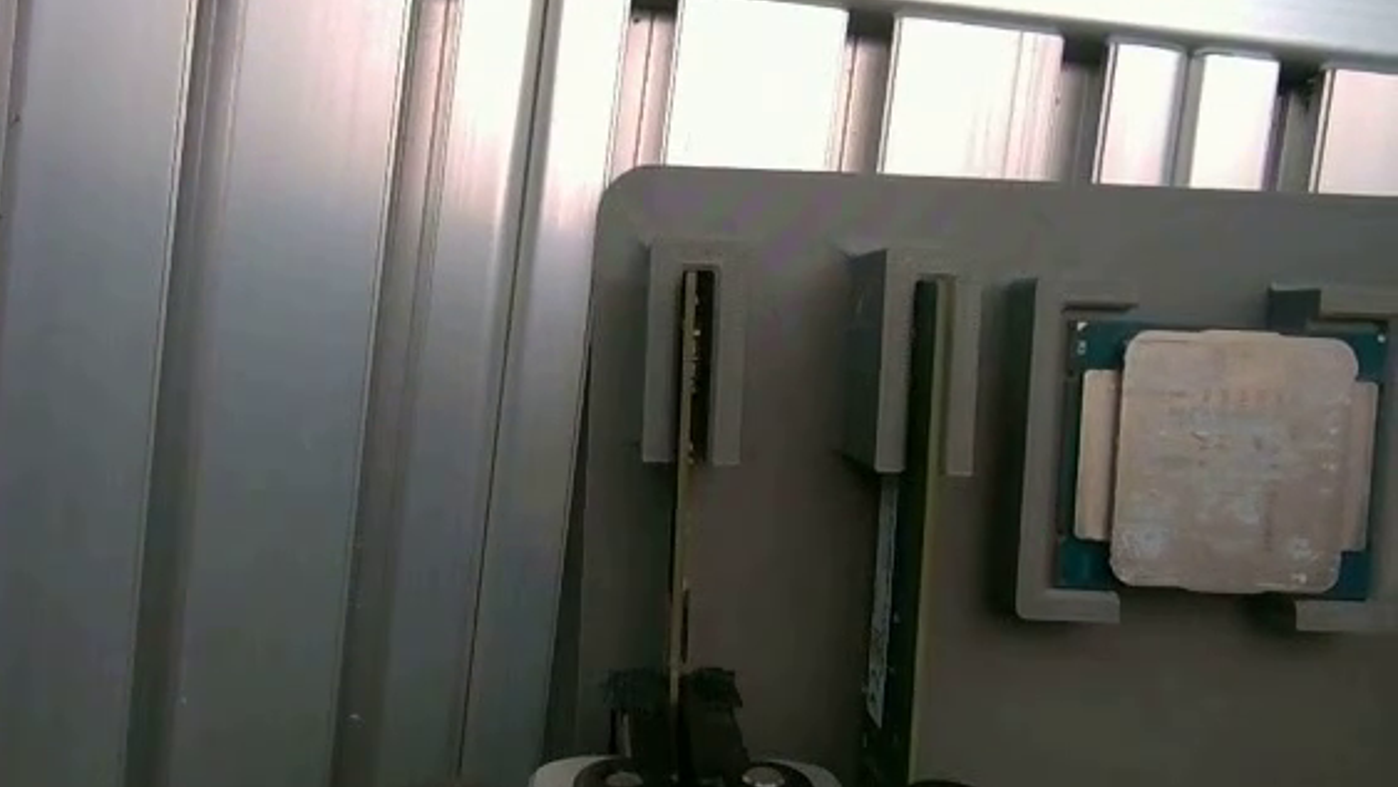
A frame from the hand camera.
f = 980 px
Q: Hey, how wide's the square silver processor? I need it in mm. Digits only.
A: 43
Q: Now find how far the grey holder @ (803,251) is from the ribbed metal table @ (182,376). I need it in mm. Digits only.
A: 117
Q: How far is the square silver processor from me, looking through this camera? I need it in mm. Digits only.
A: 160
